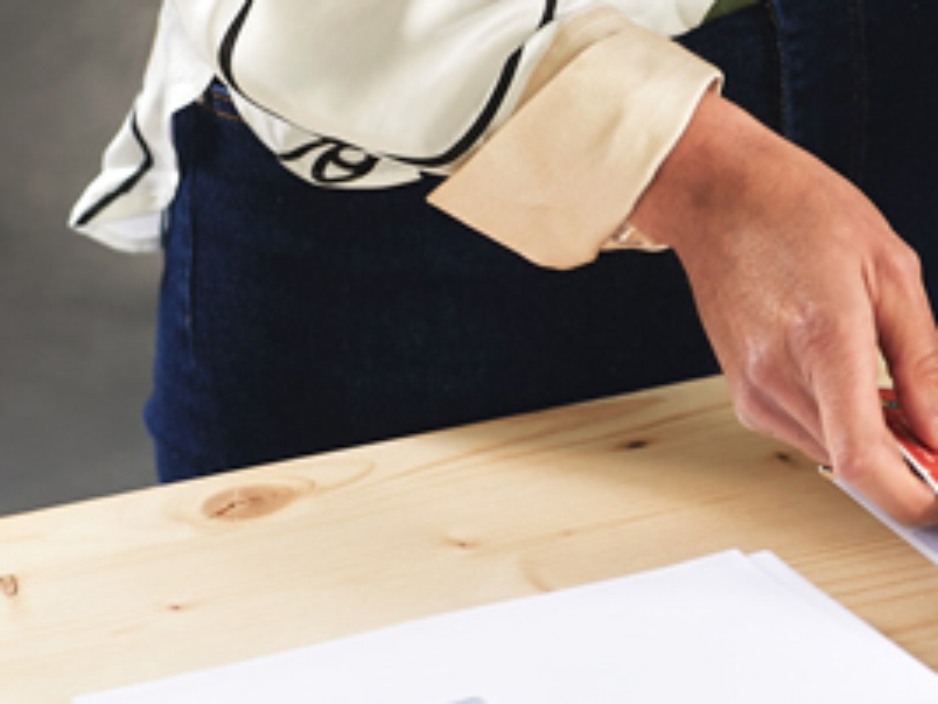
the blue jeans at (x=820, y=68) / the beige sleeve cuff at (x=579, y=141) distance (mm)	201
